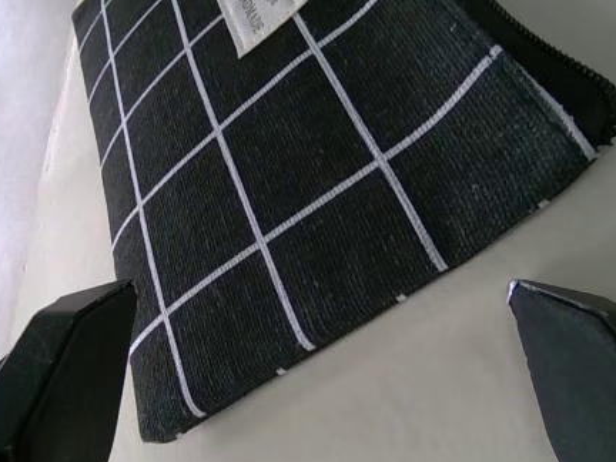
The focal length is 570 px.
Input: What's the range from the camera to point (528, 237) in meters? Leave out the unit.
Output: 0.107
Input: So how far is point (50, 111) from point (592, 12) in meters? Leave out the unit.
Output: 0.232
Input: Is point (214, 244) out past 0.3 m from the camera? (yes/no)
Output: no
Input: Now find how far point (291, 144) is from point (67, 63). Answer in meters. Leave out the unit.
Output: 0.182
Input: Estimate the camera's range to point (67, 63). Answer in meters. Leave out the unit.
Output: 0.271
